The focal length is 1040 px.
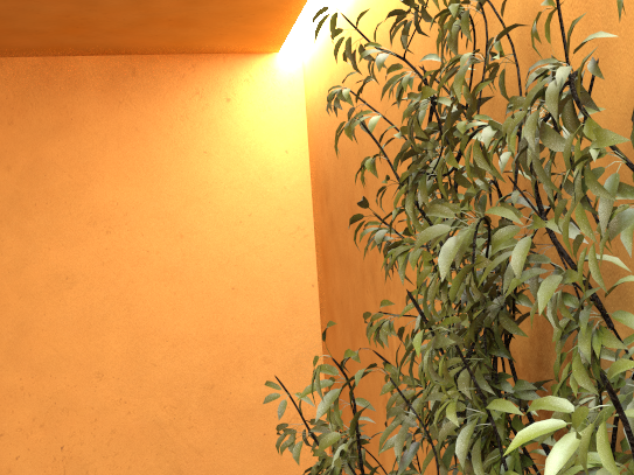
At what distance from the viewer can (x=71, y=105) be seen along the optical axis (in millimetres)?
5469

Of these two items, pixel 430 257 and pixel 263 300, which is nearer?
pixel 430 257

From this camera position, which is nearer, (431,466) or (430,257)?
(430,257)

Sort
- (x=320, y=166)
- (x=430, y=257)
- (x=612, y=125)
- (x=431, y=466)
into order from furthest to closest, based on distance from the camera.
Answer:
(x=320, y=166)
(x=431, y=466)
(x=430, y=257)
(x=612, y=125)

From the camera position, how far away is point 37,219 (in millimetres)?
5423

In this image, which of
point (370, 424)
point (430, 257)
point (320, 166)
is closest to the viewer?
point (430, 257)

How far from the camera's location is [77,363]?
5.43 meters

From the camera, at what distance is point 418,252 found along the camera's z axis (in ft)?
7.41

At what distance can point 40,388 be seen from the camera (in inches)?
212

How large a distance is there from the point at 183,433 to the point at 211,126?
163cm

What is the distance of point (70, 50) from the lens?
5.35 metres

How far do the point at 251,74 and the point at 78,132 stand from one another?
0.94 m

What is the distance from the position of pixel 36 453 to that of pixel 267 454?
1.19m

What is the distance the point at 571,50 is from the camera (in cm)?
211

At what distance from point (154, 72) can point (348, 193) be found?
1.51 m

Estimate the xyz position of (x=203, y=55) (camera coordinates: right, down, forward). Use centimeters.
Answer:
(-59, -95, 558)

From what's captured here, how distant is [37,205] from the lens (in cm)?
543

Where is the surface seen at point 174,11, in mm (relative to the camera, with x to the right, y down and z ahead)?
(-614, -979, 4660)

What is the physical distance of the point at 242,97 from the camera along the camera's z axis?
5.61 meters

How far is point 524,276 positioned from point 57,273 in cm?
419

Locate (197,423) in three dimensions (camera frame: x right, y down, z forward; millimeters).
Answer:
(-632, 987, 5506)

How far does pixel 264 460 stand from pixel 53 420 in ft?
3.65

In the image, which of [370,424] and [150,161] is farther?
[150,161]
